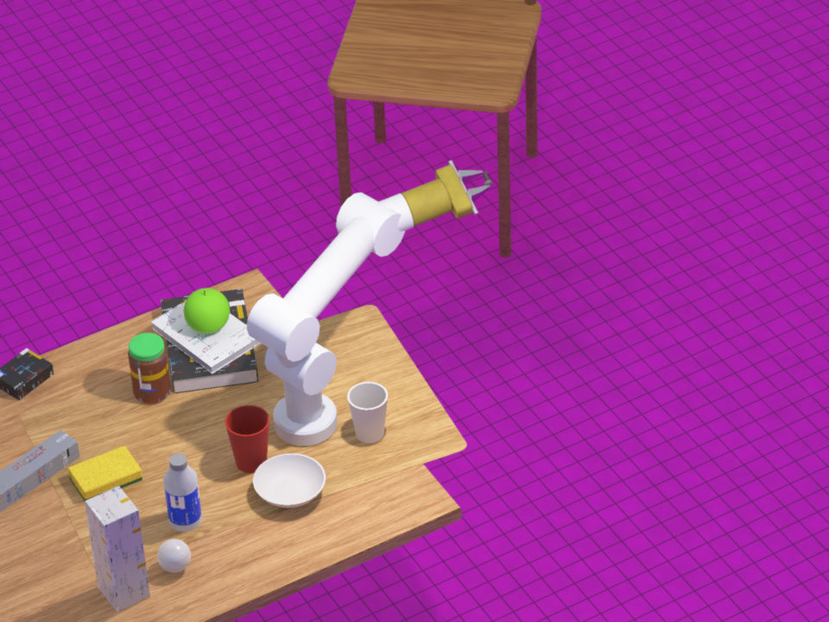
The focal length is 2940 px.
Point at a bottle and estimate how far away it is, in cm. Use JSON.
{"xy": [182, 495], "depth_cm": 500.1}
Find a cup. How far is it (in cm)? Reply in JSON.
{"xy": [368, 410], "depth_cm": 514.0}
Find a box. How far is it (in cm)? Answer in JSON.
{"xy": [117, 549], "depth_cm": 483.8}
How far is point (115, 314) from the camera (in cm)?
683.4
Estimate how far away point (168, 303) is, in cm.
545.5
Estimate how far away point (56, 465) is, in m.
5.17
